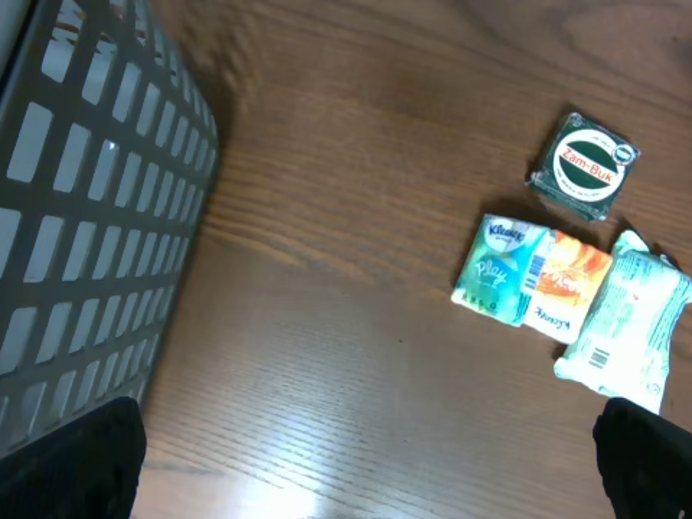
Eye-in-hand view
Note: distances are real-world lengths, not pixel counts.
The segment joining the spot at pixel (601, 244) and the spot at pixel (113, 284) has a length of 35.4 cm.
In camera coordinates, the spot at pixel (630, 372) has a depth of 33.5 cm.
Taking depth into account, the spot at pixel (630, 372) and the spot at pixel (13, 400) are 37.5 cm apart.
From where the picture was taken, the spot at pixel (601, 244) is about 37.1 cm away.
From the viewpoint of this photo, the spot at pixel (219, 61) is 39.6 cm away.
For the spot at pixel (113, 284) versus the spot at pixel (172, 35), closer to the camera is the spot at pixel (113, 284).
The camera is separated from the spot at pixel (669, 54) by 37.4 cm.
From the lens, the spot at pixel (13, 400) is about 19.6 cm away.
